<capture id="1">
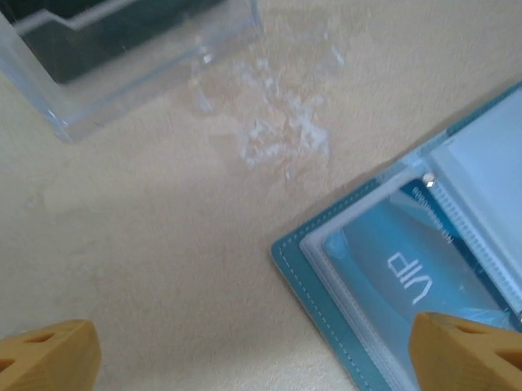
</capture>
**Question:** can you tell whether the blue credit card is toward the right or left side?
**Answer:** right

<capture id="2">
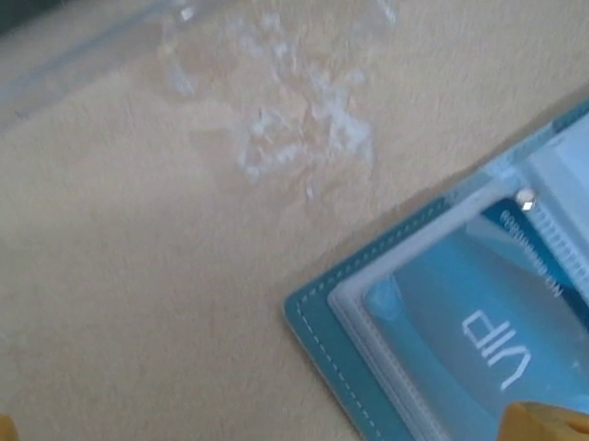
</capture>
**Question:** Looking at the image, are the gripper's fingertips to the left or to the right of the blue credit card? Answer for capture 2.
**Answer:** left

